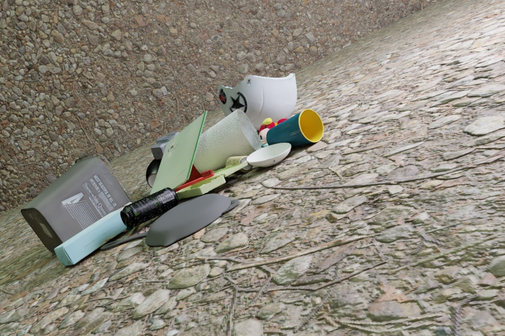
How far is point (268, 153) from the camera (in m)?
1.031
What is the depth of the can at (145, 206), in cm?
106.2
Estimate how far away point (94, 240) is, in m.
1.058
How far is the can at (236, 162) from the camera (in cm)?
111.2
